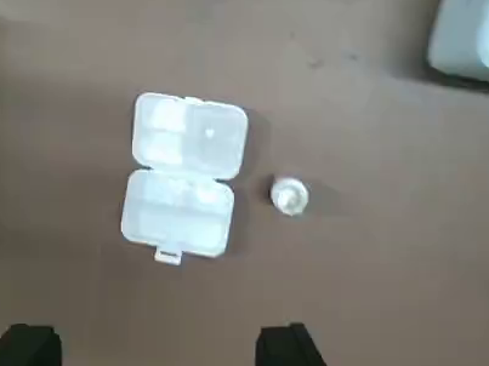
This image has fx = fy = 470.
distance from the medicine bottle at column 288, row 195 to the medicine box at column 183, row 175 is roughly 10.7 cm
The true width of the medicine bottle is 3.7 cm.
